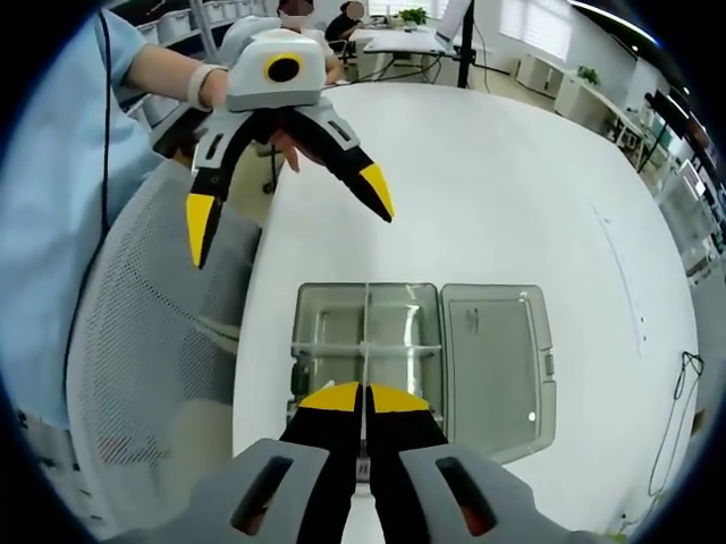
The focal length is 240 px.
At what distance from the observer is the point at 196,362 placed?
0.680ft

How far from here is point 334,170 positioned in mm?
196

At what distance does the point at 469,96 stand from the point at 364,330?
668mm

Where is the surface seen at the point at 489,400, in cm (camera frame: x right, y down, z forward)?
(10.9, 10.8, 16.9)

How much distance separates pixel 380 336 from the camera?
22.9 cm

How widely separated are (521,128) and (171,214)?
0.690 metres

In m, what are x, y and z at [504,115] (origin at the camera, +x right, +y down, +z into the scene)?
(0.360, -0.418, 0.431)

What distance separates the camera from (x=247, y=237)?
0.283 meters

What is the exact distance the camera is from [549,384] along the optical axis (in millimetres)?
162

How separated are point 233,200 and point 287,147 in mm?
1538

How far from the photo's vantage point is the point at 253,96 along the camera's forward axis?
0.131 metres

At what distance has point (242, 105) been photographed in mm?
136

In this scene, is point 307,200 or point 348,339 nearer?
point 348,339

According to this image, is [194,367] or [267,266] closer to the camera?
[194,367]

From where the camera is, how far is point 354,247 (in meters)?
0.275

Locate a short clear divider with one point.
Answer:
(329, 349)

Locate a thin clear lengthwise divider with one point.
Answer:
(364, 317)

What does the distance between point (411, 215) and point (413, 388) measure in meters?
0.201

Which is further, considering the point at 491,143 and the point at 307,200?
the point at 491,143
